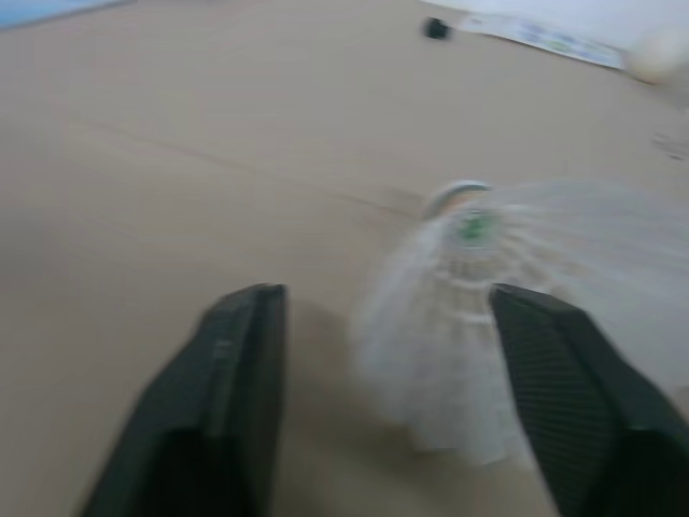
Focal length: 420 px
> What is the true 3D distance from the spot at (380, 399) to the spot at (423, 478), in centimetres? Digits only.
2.0
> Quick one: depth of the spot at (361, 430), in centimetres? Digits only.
8.5
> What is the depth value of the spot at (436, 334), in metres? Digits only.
0.114
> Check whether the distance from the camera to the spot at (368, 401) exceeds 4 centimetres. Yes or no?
Yes
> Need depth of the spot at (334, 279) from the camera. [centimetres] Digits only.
11.4
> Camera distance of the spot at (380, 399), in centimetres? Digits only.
9.2
